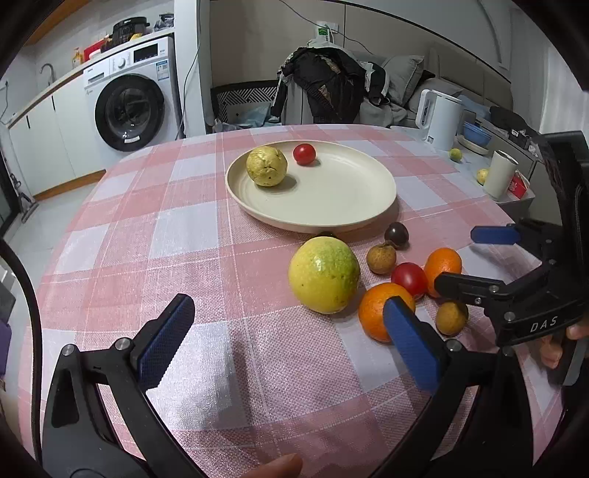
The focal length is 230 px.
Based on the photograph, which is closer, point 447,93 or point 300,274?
point 300,274

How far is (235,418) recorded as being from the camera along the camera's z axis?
0.316 ft

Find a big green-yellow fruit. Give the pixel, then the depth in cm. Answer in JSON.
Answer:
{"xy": [323, 274], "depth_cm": 13.2}

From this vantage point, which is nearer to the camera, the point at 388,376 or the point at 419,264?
the point at 388,376

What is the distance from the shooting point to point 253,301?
0.525 feet

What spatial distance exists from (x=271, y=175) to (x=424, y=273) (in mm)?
180

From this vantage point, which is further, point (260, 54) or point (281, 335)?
point (260, 54)

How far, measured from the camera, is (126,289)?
158 mm

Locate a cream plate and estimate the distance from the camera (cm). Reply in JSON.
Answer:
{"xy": [350, 205], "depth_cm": 24.3}

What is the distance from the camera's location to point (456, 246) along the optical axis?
198mm

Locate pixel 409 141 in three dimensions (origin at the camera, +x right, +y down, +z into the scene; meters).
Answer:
(0.277, -0.204, 0.439)

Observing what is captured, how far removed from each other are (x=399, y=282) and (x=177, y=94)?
1.312m

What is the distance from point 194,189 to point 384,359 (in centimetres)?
27.4

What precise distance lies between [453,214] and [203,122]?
4.159ft

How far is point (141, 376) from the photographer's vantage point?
0.054m

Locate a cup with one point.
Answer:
(498, 174)

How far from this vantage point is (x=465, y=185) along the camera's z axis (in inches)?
11.91

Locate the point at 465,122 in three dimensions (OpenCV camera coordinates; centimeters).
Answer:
(84.8, -51.5, 74.6)

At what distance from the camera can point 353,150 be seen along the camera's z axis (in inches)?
11.83

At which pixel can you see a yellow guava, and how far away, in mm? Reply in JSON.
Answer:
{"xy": [266, 166], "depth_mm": 237}

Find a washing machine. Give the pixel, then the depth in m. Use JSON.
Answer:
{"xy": [129, 107], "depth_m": 0.990}

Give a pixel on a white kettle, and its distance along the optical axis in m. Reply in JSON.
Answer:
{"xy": [440, 120], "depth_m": 0.614}

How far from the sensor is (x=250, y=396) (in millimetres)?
108
